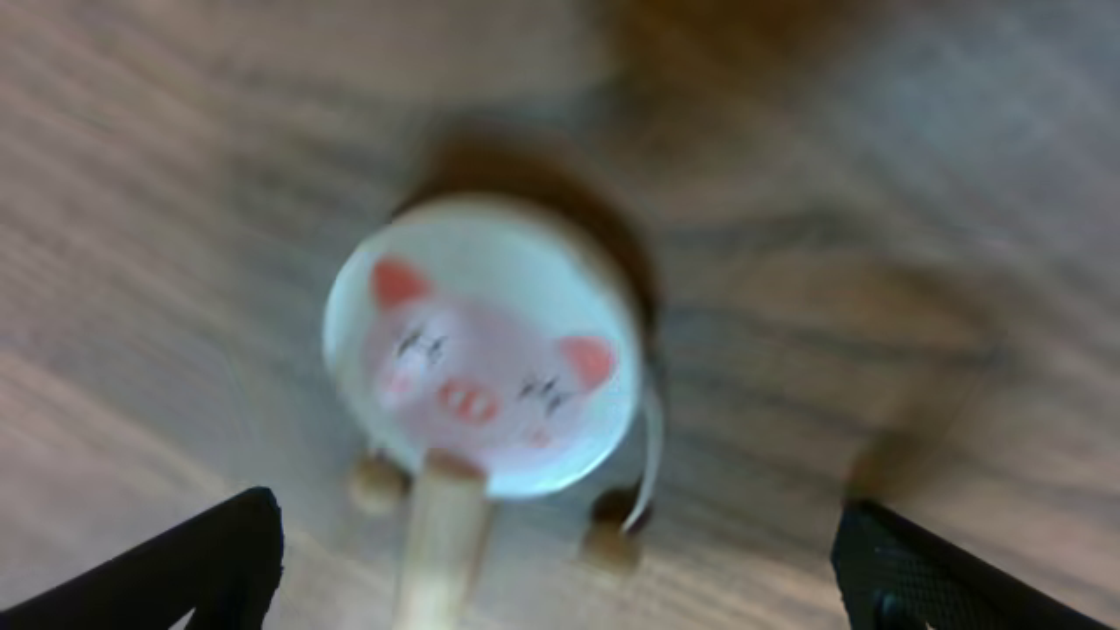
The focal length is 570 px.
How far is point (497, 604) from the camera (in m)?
0.138
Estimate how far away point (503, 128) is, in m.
0.081
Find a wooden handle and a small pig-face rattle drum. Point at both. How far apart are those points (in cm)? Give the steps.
Wooden handle: pixel (448, 522), depth ≈ 10.6 cm
Small pig-face rattle drum: pixel (483, 335), depth ≈ 8.6 cm
Gap in the image plane ≈ 3.7 cm
Depth gap = 10.6 - 8.6 = 2.0 cm
Total distance = √(gap in the image plane² + depth gap²) = √(3.7² + 2.0²) = 4.2 cm
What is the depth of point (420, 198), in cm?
8.8
